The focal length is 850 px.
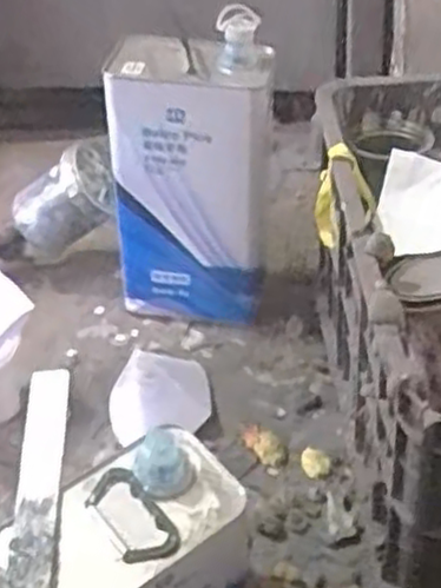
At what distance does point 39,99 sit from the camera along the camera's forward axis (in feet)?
4.572

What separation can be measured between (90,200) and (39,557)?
0.466 meters

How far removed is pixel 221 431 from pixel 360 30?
68.9 centimetres

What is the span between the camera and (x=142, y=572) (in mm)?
641

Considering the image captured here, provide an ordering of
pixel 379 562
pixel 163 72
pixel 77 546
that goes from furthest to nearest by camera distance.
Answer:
pixel 163 72 > pixel 379 562 > pixel 77 546

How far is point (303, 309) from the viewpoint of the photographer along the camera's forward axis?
40.61 inches

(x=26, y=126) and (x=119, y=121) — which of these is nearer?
(x=119, y=121)

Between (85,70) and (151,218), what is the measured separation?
18.97 inches

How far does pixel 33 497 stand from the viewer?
0.663 m

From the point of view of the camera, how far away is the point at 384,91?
0.906 metres

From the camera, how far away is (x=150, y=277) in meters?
1.014

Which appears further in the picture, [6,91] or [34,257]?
[6,91]

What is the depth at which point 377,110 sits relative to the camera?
0.940 m

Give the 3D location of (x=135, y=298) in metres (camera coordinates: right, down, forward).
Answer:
(-0.104, 0.006, 1.044)

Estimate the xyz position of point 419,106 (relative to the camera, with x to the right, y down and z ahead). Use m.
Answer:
(0.217, -0.205, 0.911)

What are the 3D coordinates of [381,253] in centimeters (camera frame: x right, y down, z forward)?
(13.3, -3.3, 68.9)

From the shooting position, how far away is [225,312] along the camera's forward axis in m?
1.013

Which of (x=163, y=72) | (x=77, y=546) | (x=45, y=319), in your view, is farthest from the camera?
(x=45, y=319)

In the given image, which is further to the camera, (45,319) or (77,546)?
(45,319)

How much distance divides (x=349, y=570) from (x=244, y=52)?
0.523 meters

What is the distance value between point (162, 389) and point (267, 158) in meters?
0.434

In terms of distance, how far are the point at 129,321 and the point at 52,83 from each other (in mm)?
504

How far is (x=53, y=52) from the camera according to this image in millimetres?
1349
